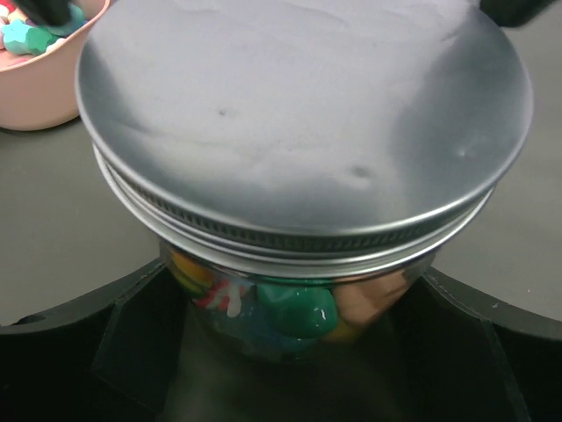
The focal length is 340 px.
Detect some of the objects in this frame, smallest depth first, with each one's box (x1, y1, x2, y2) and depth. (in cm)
green candy: [256, 283, 338, 338]; 7.8 cm
pink bowl: [0, 0, 111, 131]; 16.7 cm

